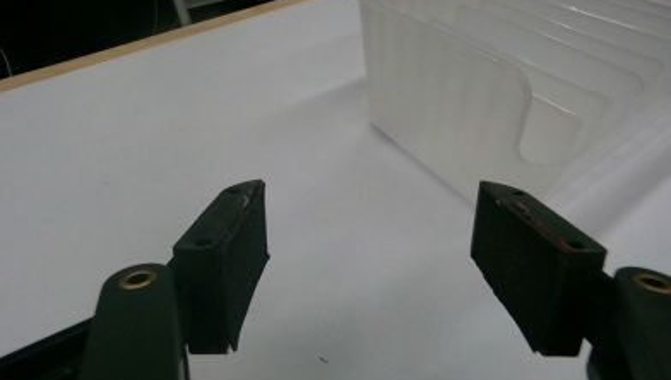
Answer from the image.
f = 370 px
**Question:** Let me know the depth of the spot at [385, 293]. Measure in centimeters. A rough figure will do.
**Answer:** 18 cm

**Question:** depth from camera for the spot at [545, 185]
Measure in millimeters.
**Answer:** 183 mm

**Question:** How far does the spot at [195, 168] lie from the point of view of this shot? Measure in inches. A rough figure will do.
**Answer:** 10 in

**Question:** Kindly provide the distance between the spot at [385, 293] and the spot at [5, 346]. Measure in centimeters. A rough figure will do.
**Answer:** 18 cm

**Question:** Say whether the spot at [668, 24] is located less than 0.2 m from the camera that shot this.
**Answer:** no

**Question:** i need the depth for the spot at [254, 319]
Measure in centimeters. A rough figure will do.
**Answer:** 18 cm

